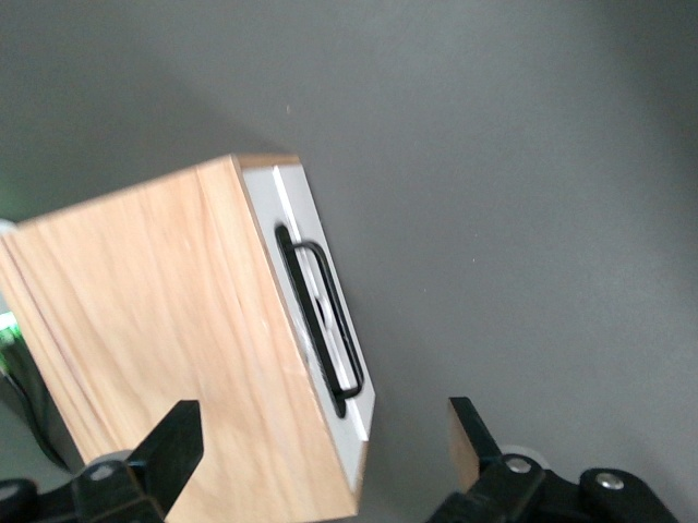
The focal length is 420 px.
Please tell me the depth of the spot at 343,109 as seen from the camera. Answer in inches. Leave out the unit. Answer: 20.1
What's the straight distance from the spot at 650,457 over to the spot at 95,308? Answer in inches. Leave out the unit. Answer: 27.6
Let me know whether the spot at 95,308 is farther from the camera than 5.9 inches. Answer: Yes.
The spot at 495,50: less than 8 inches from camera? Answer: No.
